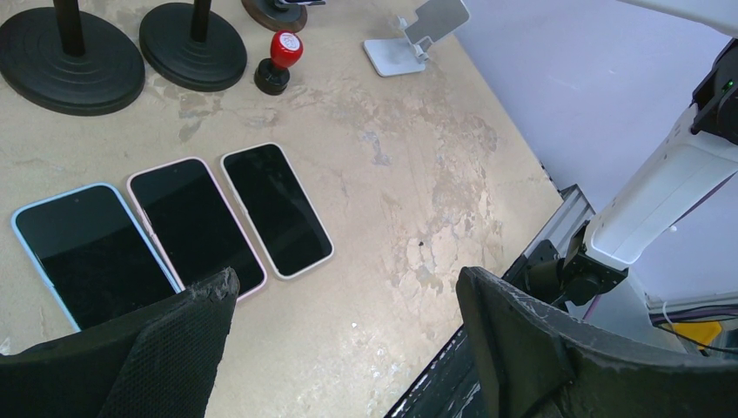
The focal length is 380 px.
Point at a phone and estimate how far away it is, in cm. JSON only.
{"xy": [278, 208], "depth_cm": 40.7}
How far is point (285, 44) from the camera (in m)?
0.407
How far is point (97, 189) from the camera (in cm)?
32.4
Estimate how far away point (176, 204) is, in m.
0.353
